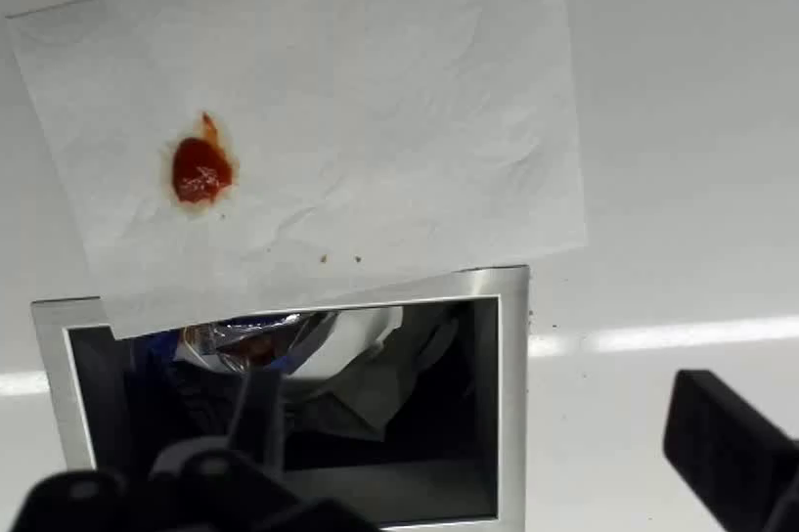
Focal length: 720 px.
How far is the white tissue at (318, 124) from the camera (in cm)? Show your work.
True size: about 27.7 cm
Endpoints: (61, 175), (570, 76)
Apparent size = sqrt((570 - 61)^2 + (175 - 76)^2) = 519 px
Distance from the camera = focal length * true size / apparent size = 720 * 27.7 / 519 = 38.4 cm
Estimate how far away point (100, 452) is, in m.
0.461
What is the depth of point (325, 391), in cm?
63.5
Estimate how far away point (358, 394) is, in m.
0.657
